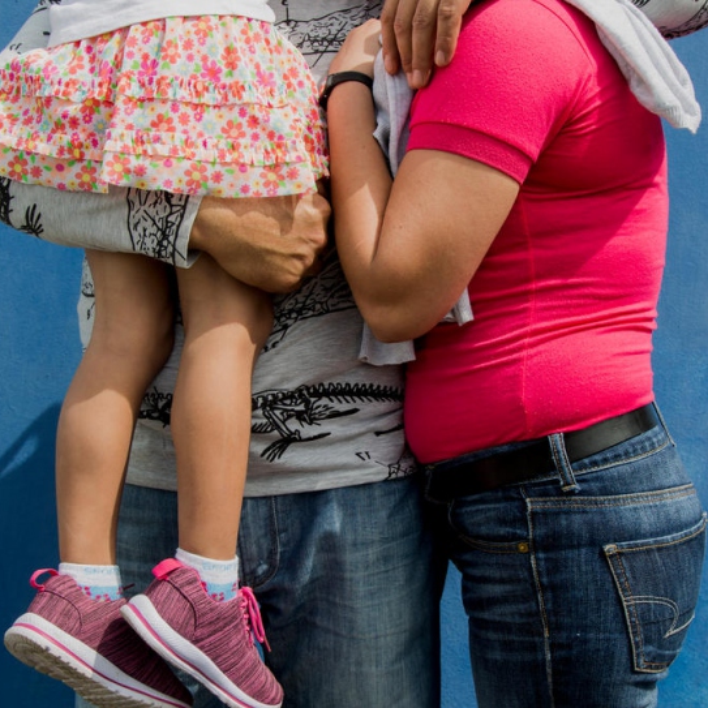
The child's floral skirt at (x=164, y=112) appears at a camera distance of 1.50 m.
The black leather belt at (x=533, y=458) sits 1.50 m from the camera.
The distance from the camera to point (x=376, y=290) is 1.46 m.
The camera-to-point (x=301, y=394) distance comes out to 1.59 m.
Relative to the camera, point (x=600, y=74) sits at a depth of 1.46 m.
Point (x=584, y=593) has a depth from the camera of 1.49 m.
